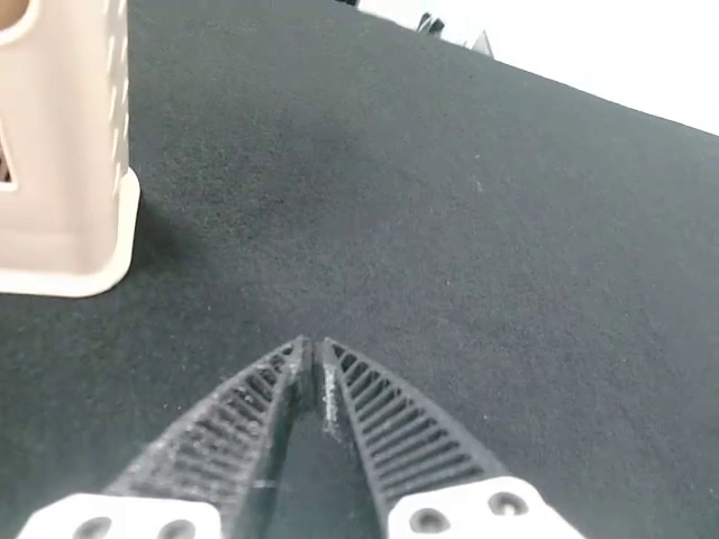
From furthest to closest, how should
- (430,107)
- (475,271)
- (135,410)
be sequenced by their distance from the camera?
(430,107)
(475,271)
(135,410)

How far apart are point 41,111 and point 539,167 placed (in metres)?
0.269

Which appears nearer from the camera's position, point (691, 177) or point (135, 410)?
point (135, 410)

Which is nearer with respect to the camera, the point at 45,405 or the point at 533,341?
the point at 45,405

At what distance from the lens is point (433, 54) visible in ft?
1.152

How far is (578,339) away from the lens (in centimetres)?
24.4

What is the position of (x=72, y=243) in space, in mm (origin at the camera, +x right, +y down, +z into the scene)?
(-91, -6, 166)

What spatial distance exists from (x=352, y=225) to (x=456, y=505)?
176 mm

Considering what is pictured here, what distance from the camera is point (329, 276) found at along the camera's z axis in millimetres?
222

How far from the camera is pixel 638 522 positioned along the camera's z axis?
7.88 inches

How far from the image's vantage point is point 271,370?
0.118m

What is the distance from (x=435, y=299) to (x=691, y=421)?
0.132 metres

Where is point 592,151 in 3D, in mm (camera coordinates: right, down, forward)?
(160, -74, 342)

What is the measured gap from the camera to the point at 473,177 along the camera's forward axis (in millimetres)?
290

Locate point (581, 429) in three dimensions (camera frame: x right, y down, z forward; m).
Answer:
(0.097, 0.071, 0.217)

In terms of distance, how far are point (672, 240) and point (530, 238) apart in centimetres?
10.6

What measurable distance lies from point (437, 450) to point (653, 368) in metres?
0.205

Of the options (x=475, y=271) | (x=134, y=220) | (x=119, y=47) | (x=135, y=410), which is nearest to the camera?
(x=119, y=47)

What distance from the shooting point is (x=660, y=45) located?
79.1cm

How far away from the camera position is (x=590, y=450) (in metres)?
0.212

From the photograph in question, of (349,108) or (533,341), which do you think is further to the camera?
(349,108)

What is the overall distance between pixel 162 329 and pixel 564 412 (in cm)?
16.8

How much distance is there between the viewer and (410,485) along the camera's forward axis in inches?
3.34
